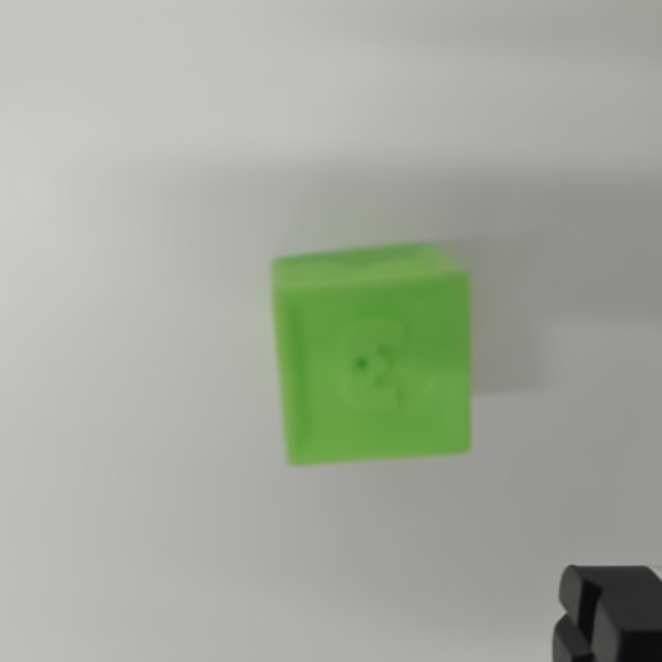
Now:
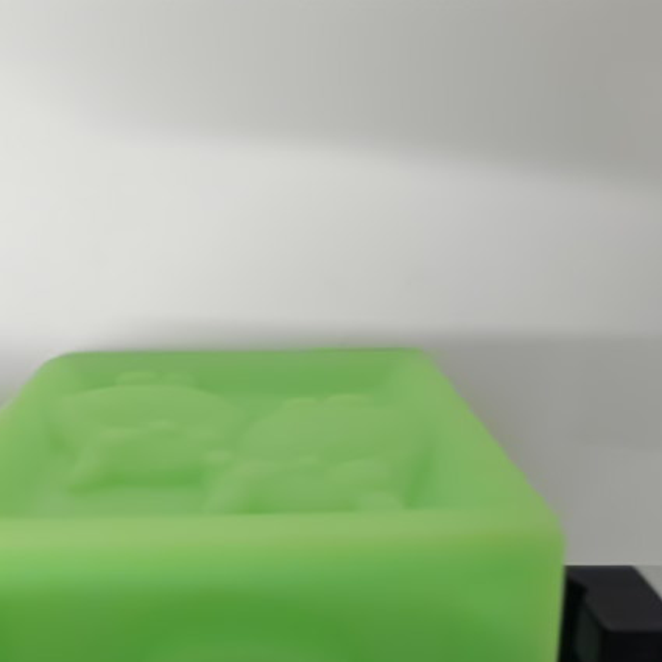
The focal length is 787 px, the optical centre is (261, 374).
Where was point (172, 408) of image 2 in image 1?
[331, 263]
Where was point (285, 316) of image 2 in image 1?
[367, 232]
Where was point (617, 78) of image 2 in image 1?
[493, 127]
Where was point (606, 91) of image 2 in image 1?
[489, 132]
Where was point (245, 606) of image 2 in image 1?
[372, 303]
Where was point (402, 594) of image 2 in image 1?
[420, 296]
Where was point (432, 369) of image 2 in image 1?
[428, 247]
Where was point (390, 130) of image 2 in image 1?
[405, 153]
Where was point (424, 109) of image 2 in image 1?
[418, 145]
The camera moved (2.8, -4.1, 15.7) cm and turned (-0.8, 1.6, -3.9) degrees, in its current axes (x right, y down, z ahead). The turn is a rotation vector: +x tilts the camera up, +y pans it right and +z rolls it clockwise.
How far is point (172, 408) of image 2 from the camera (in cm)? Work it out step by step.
Match in image 1: (331, 263)
Lens distortion: small
With the camera's turn undone = (331, 263) rotated by (0.8, -1.6, 3.9) degrees = (317, 256)
Parallax in y = 256 − 408 = -152 px
Pixels from centre = 256 − 374 = -118 px
Depth = (focal length × move down − pixels from centre × move ahead) / parallax = (787 × (-4.1) − (-118) × 15.7) / (-152) = (-3226.7 − (-1852.6)) / (-152) = -1374.1 / (-152) = 9.0 cm
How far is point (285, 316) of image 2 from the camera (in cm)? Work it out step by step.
Match in image 1: (367, 232)
Lens distortion: small
With the camera's turn undone = (367, 232) rotated by (0.8, -1.6, 3.9) degrees = (355, 228)
Parallax in y = 228 − 316 = -88 px
Pixels from centre = 228 − 374 = -146 px
Depth = (focal length × move down − pixels from centre × move ahead) / parallax = (787 × (-4.1) − (-146) × 15.7) / (-88) = (-3226.7 − (-2292.2)) / (-88) = -934.5 / (-88) = 10.6 cm
